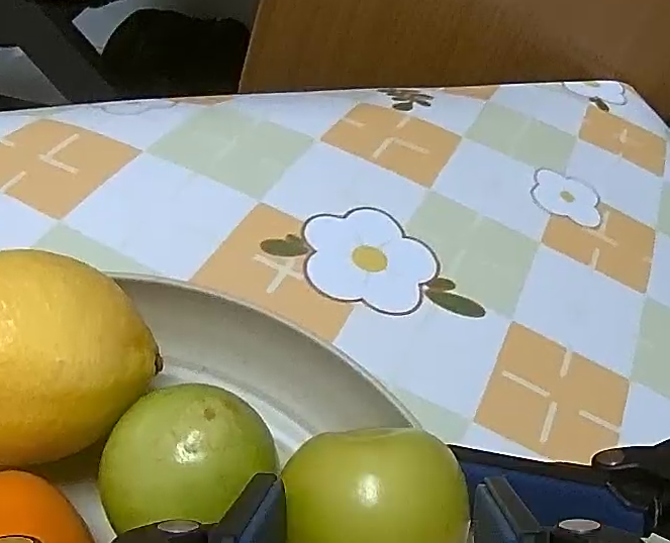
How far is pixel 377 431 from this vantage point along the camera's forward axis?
0.17 meters

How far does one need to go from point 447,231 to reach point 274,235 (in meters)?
0.08

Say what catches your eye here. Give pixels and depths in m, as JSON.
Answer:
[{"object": "orange", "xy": [16, 517], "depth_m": 0.154}, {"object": "table", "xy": [496, 199], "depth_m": 0.346}, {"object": "pale plate", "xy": [290, 338], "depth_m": 0.226}]

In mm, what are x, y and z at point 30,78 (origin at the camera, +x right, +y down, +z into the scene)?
(-478, -307, 1095)

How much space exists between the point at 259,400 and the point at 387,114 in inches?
7.73

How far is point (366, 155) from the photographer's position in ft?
1.13

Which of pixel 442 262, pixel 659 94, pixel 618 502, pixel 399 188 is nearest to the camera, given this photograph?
pixel 618 502

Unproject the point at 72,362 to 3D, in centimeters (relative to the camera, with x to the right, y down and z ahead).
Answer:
(-6.3, 2.1, 17.3)

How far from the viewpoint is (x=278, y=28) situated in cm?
50.9

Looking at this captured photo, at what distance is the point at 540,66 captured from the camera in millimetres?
506

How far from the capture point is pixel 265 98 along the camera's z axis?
0.37 m

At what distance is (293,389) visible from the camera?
0.23m

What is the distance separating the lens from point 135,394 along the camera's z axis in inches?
7.44

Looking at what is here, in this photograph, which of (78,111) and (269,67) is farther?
(269,67)

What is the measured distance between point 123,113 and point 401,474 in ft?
0.77

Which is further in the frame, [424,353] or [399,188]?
[399,188]

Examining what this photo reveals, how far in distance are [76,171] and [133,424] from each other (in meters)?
0.15

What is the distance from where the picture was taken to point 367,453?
162mm
